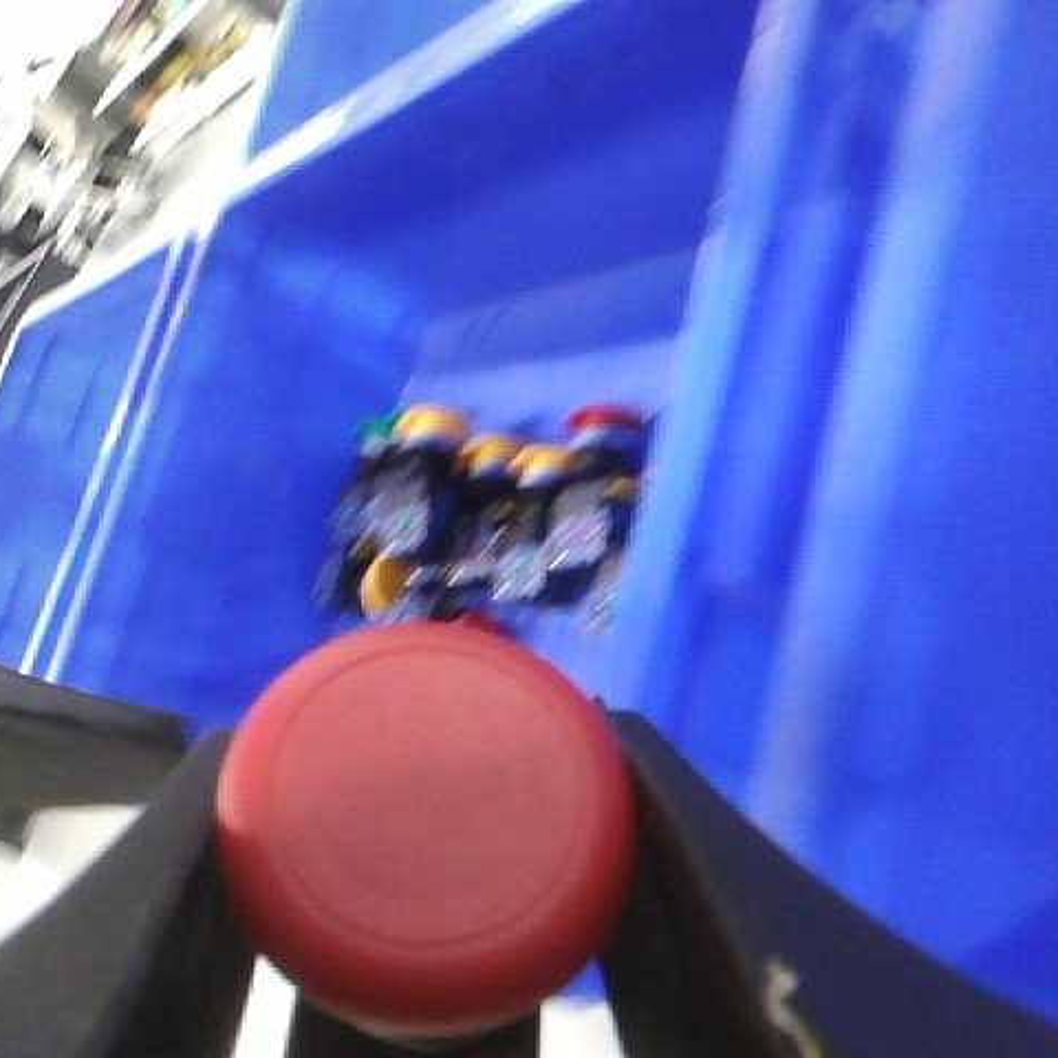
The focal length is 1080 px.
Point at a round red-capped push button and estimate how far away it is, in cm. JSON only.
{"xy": [426, 805], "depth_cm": 9.4}
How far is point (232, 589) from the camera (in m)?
0.648
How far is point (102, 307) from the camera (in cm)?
90.4
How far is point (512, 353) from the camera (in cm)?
62.5
